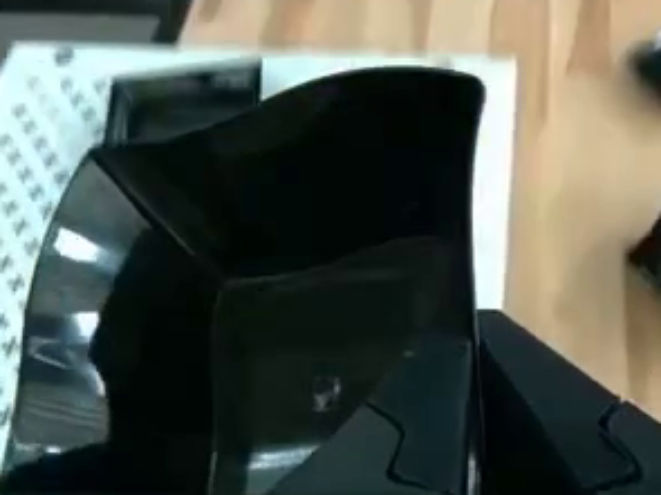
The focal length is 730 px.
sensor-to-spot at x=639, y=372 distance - 0.378 m
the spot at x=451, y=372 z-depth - 0.081 m
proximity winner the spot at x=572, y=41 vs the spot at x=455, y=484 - the spot at x=455, y=484
